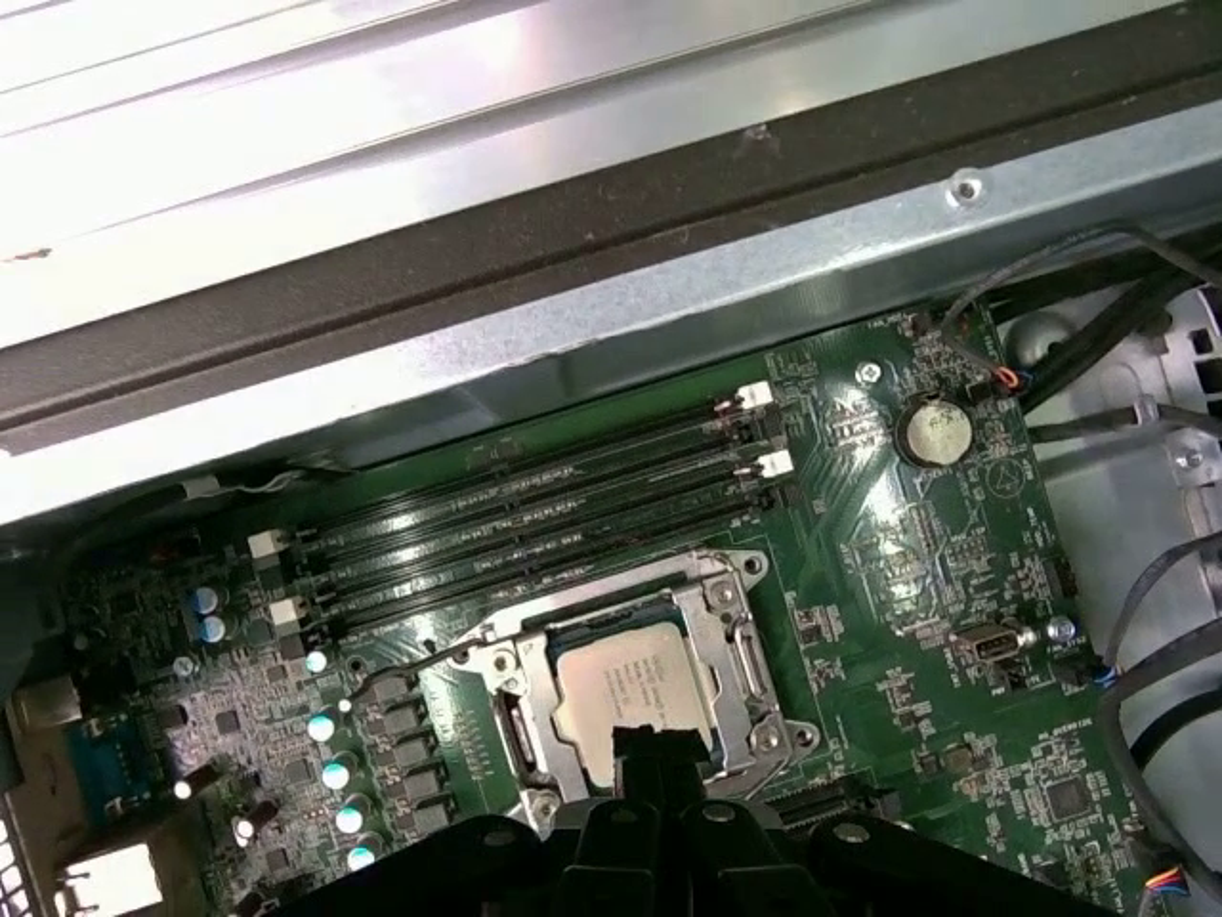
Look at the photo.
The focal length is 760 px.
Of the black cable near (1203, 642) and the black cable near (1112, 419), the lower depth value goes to the black cable near (1203, 642).
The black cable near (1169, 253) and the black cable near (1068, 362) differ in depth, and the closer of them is the black cable near (1169, 253).
